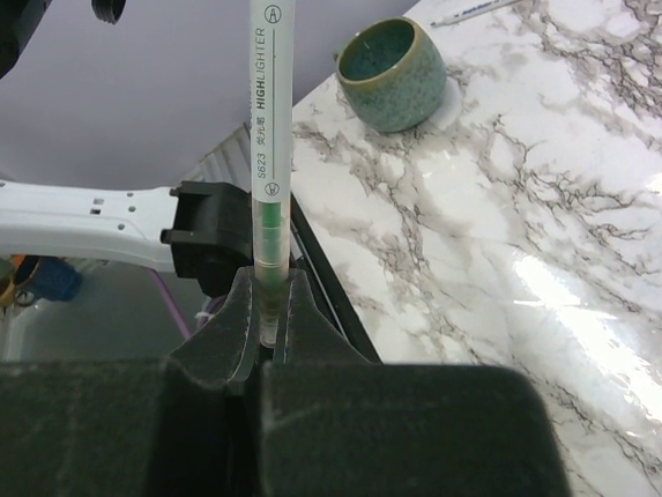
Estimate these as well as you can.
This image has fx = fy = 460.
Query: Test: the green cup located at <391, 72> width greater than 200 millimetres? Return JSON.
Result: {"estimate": false}
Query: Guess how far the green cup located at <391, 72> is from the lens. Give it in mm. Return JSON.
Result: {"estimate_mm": 428}
